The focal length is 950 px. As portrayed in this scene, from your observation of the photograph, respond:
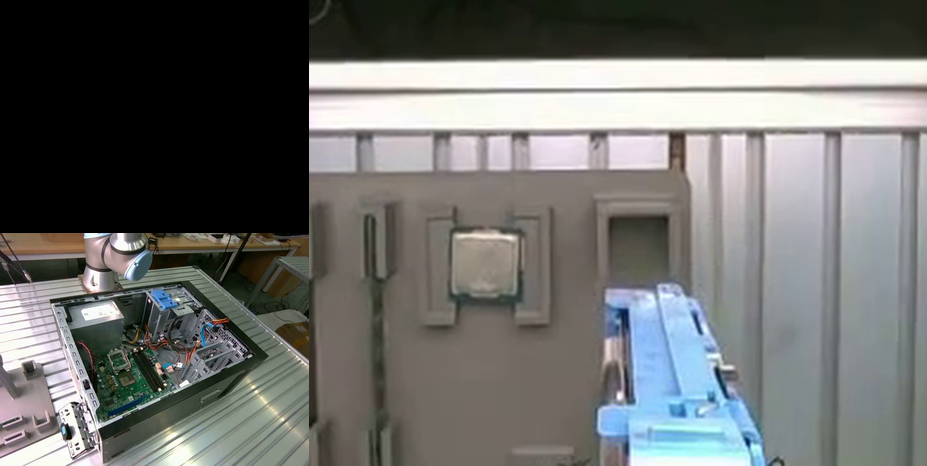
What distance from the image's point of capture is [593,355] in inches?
19.08

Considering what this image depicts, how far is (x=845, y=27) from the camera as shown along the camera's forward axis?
4.225ft

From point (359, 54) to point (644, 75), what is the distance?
2.965 ft

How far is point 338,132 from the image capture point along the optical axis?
47.7 cm

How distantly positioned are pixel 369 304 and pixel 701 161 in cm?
18.2

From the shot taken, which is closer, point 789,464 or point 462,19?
point 789,464

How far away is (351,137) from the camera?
1.567 feet

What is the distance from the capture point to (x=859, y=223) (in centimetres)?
48.6

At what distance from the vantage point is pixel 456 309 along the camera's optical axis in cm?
47.4

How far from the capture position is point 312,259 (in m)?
0.457

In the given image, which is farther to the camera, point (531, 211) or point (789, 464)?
point (789, 464)

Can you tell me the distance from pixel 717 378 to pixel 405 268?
1.048 feet

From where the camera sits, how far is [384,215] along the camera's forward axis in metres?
0.452

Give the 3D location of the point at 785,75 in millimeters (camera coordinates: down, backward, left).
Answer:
(-80, -476, -85)

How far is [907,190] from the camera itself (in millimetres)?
486

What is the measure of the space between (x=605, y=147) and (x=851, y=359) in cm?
16.8

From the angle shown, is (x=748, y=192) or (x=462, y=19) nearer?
(x=748, y=192)

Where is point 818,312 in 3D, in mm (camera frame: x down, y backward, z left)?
(40, -492, -103)

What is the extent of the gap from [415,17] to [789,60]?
0.906m

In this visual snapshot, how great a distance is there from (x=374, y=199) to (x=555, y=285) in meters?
0.100

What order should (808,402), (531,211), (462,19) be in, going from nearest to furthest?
(531,211), (808,402), (462,19)

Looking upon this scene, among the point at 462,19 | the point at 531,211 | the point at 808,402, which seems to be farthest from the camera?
the point at 462,19

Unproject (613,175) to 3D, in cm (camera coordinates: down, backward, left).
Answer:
(-2.9, -47.6, 0.2)
